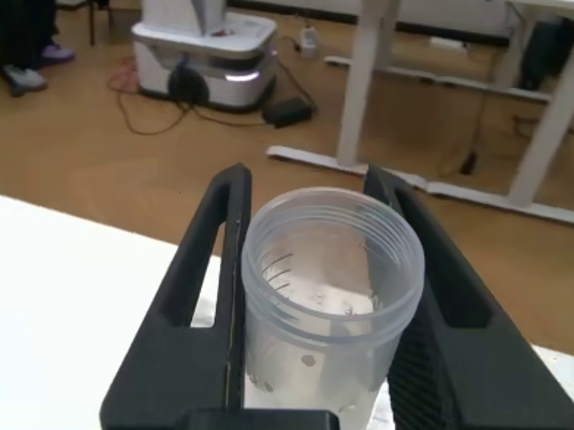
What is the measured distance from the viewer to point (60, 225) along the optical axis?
1.487 ft

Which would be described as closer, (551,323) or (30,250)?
(30,250)

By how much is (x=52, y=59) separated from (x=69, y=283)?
2328mm

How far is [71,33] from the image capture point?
8.726 ft

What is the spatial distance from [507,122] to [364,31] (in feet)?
3.383

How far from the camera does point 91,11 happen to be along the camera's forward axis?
257.6 cm

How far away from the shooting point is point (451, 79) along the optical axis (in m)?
2.410

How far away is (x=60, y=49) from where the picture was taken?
2.372 m

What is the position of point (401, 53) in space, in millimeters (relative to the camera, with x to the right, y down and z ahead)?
(646, -915, 2697)

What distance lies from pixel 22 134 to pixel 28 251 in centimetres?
167.2

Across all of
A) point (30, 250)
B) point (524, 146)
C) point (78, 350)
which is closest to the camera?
point (78, 350)

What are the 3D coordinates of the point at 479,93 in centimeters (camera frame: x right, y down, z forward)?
(93.8, -59.7, 234.3)

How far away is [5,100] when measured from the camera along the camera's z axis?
6.688 feet

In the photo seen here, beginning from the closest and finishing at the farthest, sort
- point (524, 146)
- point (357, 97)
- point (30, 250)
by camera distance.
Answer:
point (30, 250)
point (357, 97)
point (524, 146)

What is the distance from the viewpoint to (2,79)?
2.181 m

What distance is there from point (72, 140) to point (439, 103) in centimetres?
162.2

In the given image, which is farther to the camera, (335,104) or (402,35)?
(402,35)

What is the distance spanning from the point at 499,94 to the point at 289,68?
1.041 metres

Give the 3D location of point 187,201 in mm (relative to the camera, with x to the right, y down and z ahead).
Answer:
(-334, -45, 1581)

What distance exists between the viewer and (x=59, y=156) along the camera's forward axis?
1743 mm

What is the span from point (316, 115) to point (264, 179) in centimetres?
53.4

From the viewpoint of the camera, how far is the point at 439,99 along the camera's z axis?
2266 mm

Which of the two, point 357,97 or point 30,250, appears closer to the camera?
point 30,250
